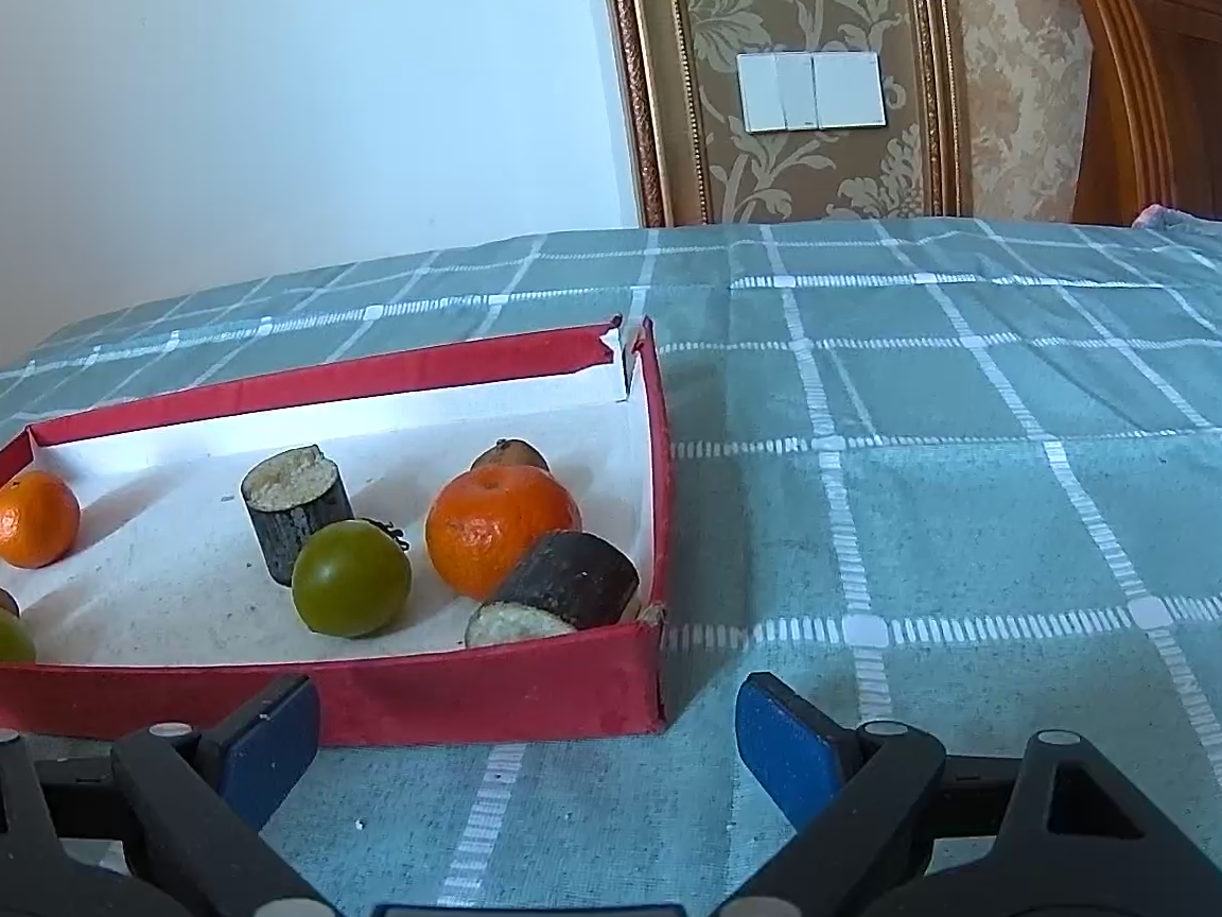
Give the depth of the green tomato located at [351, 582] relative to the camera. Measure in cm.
21.5cm
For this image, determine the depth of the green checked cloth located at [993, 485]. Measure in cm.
24.3cm
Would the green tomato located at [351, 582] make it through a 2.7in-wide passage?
yes
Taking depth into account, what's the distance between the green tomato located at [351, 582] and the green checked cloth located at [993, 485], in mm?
214mm
